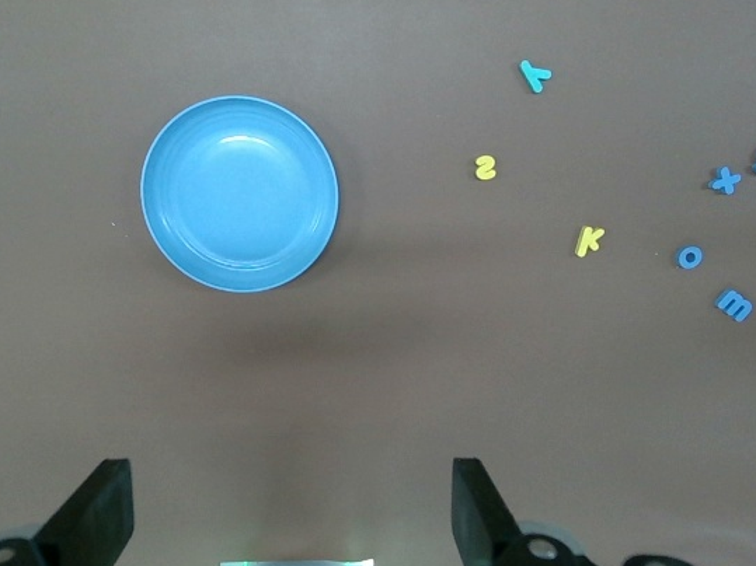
Operator: how wide the blue plate at pixel (237, 182) is, in m?
Robot: 0.196
